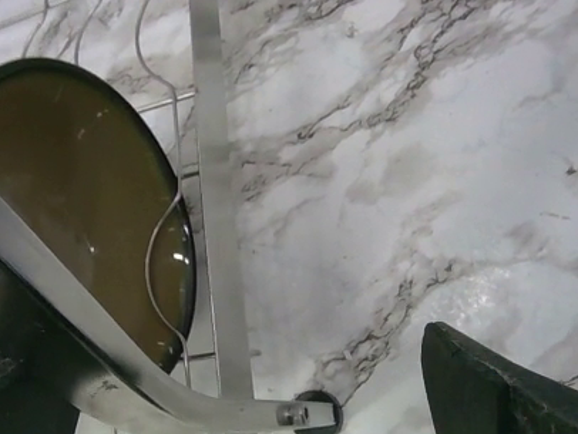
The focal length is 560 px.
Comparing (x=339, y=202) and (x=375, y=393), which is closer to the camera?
(x=375, y=393)

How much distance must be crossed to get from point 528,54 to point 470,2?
4.2cm

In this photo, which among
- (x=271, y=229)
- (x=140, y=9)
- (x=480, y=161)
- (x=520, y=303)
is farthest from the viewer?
(x=140, y=9)

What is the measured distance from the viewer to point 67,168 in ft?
0.640

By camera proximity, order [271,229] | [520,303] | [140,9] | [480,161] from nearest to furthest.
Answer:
[520,303], [480,161], [271,229], [140,9]

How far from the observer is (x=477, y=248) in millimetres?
248

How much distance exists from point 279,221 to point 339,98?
0.231 ft

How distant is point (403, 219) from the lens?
0.864ft

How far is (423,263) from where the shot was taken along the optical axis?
254mm

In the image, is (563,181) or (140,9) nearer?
(563,181)

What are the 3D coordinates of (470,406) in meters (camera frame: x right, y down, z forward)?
(0.037, 0.039, 0.112)

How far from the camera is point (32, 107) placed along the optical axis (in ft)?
0.587

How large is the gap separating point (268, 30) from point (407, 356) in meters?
0.194

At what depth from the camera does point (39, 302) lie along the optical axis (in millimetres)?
90

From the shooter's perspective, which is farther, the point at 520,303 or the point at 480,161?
the point at 480,161

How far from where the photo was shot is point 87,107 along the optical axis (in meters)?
0.204

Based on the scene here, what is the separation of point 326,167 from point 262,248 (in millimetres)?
52

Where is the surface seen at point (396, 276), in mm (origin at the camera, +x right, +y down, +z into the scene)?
(49, 28, 256)

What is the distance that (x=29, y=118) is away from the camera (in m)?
0.178

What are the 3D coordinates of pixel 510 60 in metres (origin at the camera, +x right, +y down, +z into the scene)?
(0.104, -0.073, 0.269)

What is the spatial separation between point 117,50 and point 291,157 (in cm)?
14.7

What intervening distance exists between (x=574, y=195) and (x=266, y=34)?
0.182 meters

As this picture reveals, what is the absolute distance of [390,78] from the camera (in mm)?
287
